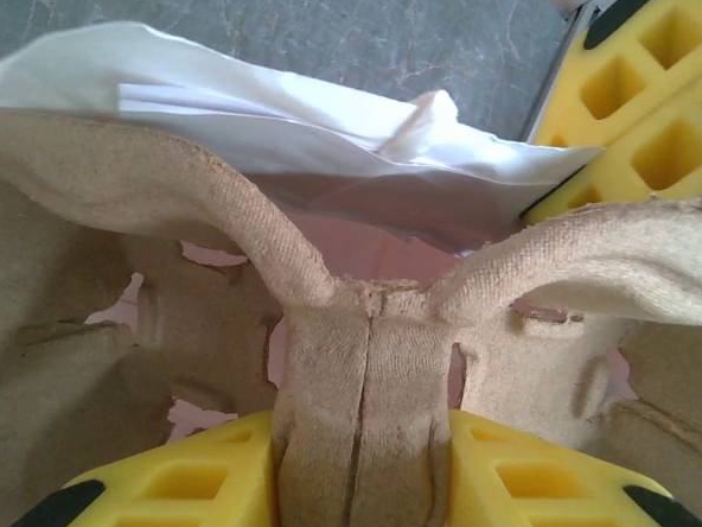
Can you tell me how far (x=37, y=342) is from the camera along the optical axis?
111mm

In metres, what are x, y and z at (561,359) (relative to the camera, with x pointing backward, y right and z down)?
(-0.119, 0.054, 0.024)

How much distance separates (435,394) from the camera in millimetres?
73

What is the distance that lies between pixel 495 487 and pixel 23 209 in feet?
0.324

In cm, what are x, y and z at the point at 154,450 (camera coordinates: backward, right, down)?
(-7.3, -3.1, 2.9)

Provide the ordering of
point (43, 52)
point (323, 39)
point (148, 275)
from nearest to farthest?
point (43, 52) < point (148, 275) < point (323, 39)

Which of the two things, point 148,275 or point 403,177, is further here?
point 148,275

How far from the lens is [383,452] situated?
0.071 metres

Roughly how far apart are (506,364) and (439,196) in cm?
4.8

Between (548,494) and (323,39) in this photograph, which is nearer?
(548,494)

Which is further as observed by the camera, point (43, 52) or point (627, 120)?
point (627, 120)

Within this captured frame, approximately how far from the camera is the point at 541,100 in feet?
1.607

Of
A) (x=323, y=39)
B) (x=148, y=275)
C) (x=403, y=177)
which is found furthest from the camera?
(x=323, y=39)

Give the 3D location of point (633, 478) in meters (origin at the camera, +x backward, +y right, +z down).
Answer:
(-0.064, 0.039, 0.030)

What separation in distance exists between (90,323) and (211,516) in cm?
8.1

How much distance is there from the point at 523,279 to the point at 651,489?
0.106ft

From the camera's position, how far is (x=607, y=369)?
12.4cm

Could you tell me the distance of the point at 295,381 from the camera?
7.3 cm

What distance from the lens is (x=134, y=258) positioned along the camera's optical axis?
0.113 metres

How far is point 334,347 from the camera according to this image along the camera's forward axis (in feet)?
0.232

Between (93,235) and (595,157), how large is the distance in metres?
0.110

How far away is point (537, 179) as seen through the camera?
0.090 metres

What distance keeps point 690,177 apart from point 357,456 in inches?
2.86
